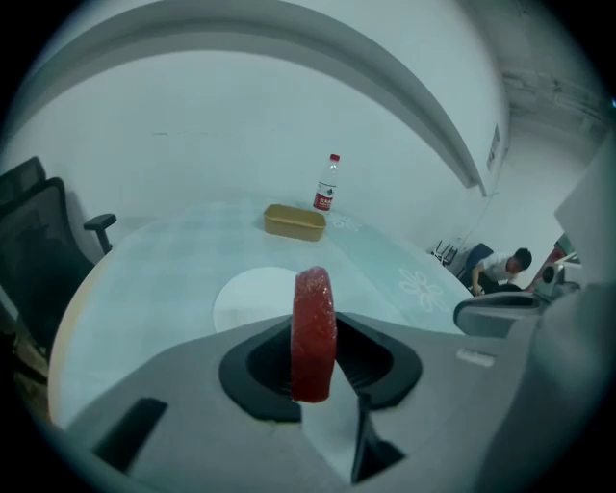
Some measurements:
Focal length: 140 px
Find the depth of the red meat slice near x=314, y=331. Approx. 76 millimetres
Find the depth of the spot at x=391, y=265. Approx. 380 millimetres
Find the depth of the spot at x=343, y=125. Approx. 554 millimetres
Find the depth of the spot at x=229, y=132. Approx. 440 millimetres
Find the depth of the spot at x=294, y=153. Approx. 570 millimetres
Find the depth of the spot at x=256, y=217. Approx. 429 millimetres
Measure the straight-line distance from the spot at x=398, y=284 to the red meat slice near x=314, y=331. Approx. 321 millimetres
